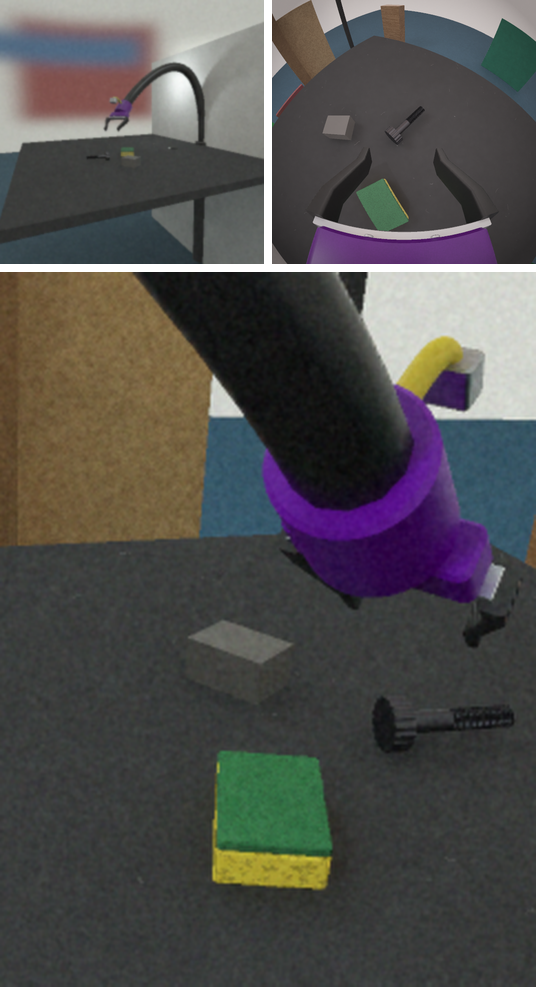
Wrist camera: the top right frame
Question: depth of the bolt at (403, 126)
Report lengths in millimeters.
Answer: ~248 mm

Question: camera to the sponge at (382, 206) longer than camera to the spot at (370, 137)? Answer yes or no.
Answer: no

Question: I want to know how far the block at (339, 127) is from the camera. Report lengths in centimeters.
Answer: ~24.3 cm

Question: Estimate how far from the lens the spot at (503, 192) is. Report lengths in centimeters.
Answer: ~20.6 cm

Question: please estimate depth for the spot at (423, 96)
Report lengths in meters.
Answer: ~0.311 m

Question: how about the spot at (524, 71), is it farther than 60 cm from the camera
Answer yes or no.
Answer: yes

